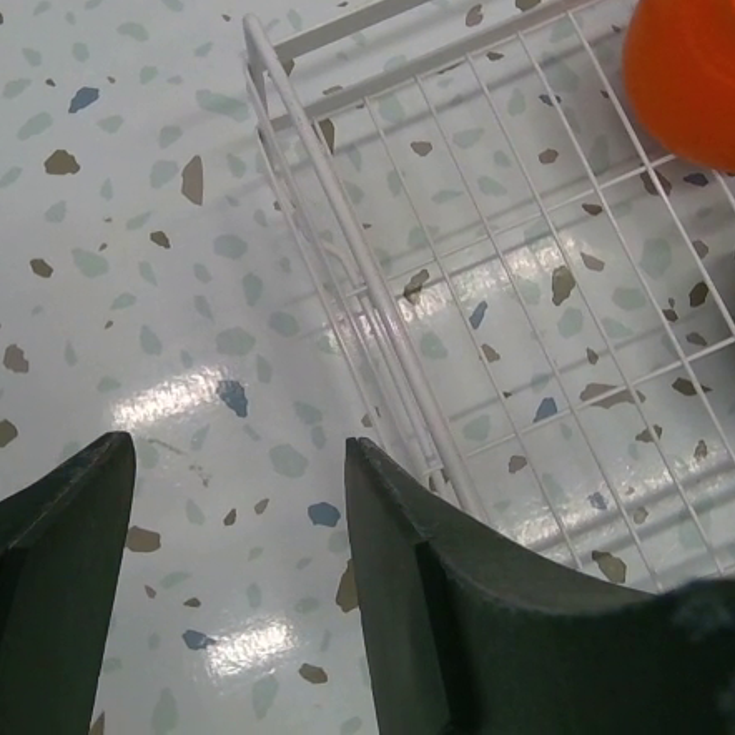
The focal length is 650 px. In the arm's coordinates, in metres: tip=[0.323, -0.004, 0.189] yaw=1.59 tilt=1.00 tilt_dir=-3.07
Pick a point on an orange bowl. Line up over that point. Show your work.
Orange bowl: at (712, 29)
Where the gripper would land: (282, 444)
Offset right in the picture ≈ 0.170 m
Offset up in the picture ≈ 0.156 m
Picture right, in the arm's axes = (cos(yaw), sin(yaw)) = (cos(1.59), sin(1.59)) = (-0.019, 1.000)
Picture up, in the arm's axes = (-sin(yaw), cos(yaw)) = (-1.000, -0.019)
Move = offset right * picture right + offset up * picture up = 0.170 * (-0.019, 1.000) + 0.156 * (-1.000, -0.019) = (-0.159, 0.167) m
Goal = tip + move = (0.323, -0.004) + (-0.159, 0.167) = (0.164, 0.163) m
Distance to move = sqrt((-0.159)^2 + 0.167^2) = 0.231 m
Lined up already (within 0.02 m)? 0.231 >= 0.02, so no
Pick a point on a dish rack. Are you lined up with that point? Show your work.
Dish rack: at (531, 276)
Where the gripper would land: (282, 444)
Offset right in the picture ≈ 0.128 m
Offset up in the picture ≈ 0.085 m
Picture right, in the arm's axes = (cos(yaw), sin(yaw)) = (cos(1.59), sin(1.59)) = (-0.019, 1.000)
Picture up, in the arm's axes = (-sin(yaw), cos(yaw)) = (-1.000, -0.019)
Move = offset right * picture right + offset up * picture up = 0.128 * (-0.019, 1.000) + 0.085 * (-1.000, -0.019) = (-0.087, 0.126) m
Goal = tip + move = (0.323, -0.004) + (-0.087, 0.126) = (0.236, 0.122) m
Distance to move = sqrt((-0.087)^2 + 0.126^2) = 0.153 m
Lined up (within 0.02 m)? 0.153 >= 0.02, so no
